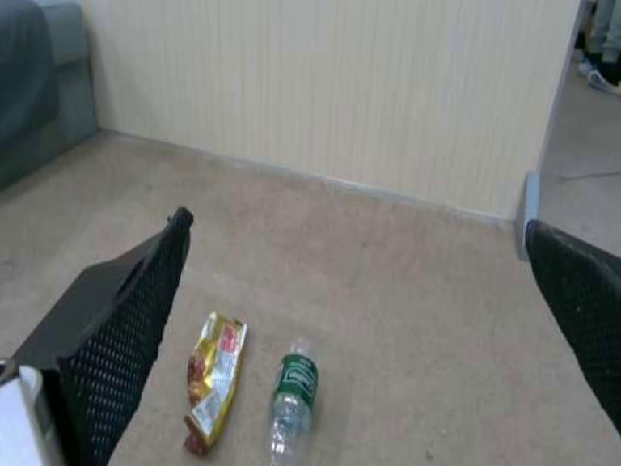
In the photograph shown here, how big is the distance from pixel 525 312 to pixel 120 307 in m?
0.83

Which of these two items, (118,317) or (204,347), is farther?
(204,347)

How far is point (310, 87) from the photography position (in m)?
1.05

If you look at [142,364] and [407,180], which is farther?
[407,180]

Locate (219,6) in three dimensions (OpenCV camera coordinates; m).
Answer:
(-0.232, -0.437, 1.038)

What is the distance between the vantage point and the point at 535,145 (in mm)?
945

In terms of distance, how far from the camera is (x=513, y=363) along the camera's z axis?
26.04 inches

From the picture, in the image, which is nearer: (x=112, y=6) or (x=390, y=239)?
(x=390, y=239)

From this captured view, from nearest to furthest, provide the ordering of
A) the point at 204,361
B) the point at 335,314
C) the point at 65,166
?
1. the point at 204,361
2. the point at 335,314
3. the point at 65,166

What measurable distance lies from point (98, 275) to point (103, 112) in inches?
51.36

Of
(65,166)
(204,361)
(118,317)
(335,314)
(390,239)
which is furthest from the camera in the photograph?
(65,166)

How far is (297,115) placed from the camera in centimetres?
108.0

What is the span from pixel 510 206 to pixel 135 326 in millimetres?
1076

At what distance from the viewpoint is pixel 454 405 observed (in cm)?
59.4

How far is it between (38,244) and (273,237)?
0.48 meters

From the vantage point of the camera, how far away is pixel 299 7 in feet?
3.24

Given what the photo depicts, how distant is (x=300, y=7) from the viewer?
98.7cm

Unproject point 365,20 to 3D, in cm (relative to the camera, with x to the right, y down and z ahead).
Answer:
(13.5, -38.4, 95.7)

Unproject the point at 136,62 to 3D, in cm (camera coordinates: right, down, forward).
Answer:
(-49.1, -36.1, 115.3)

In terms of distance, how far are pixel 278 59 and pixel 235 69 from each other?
124 mm

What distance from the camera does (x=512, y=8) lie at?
0.87 meters

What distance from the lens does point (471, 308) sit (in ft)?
2.50

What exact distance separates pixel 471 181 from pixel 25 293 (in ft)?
3.23
